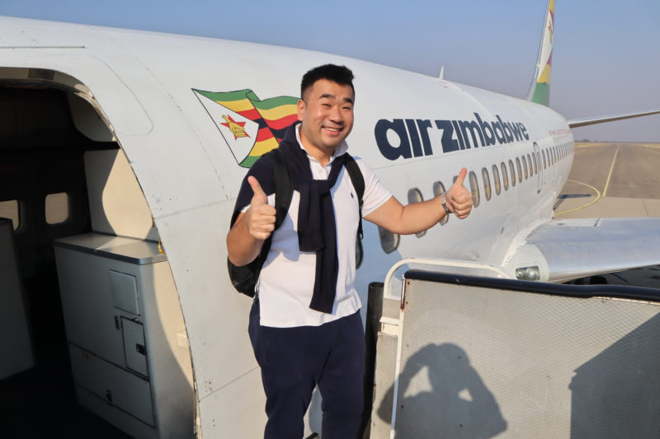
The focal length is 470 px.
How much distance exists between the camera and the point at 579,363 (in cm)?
230

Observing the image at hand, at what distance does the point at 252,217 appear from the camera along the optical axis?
1.91 metres

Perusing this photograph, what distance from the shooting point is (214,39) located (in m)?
4.11

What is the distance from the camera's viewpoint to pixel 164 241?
7.48 feet

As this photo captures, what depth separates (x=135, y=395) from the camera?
3.47 metres

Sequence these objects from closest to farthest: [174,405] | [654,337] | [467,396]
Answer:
[654,337], [467,396], [174,405]

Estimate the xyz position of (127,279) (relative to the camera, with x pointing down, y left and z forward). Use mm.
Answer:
(414, 1393, 3238)

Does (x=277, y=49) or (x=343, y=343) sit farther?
(x=277, y=49)

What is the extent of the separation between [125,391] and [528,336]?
290 cm

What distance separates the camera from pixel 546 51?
770 inches

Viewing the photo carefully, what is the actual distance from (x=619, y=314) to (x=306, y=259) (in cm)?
149

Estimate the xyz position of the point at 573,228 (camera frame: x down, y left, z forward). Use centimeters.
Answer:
(20, -532, 1027)

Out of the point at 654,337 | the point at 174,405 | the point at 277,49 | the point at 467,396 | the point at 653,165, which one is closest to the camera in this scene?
the point at 654,337

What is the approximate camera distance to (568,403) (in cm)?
235

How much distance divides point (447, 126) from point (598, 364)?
4.36m

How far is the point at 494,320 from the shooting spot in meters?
2.49

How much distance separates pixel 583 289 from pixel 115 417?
3571mm

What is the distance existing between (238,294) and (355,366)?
29.9 inches

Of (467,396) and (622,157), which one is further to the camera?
(622,157)

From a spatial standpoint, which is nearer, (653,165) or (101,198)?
(101,198)

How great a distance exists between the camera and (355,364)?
2.54 m

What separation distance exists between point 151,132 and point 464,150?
4850 mm

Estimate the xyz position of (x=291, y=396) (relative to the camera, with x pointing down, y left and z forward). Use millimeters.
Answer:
(880, 190, 2336)
